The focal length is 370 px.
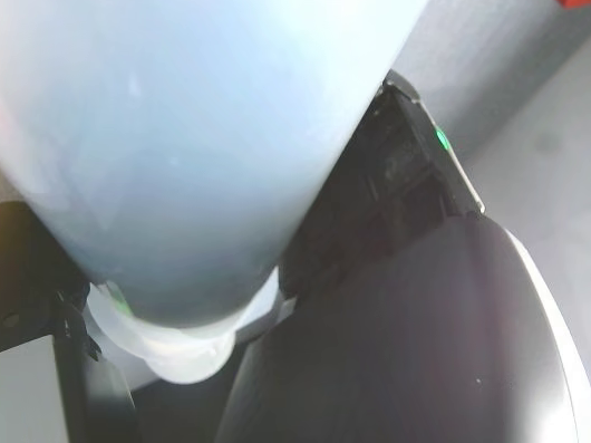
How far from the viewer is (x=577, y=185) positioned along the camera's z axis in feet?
0.95

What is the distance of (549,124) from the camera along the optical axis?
295 millimetres

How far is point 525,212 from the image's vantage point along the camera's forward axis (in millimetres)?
335

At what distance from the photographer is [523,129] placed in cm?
31.5

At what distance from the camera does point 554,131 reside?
0.961 feet

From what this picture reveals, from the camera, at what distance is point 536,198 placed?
1.057 ft

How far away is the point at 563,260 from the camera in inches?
12.30

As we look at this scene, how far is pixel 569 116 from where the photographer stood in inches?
11.07
